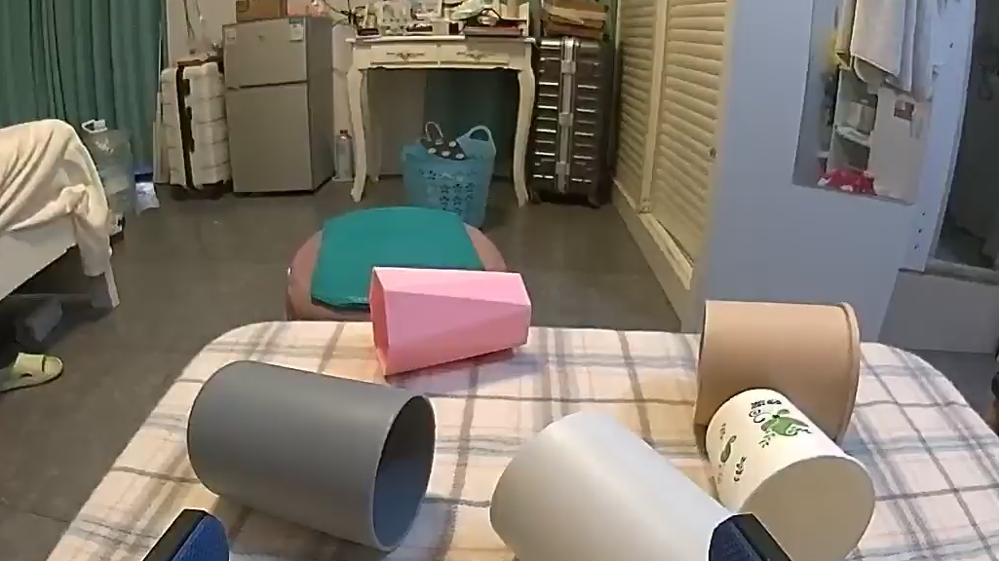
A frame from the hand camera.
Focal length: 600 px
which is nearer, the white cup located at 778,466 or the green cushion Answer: The white cup.
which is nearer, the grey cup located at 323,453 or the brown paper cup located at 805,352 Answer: The grey cup.
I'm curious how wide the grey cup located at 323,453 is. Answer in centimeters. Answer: 6.6 cm.
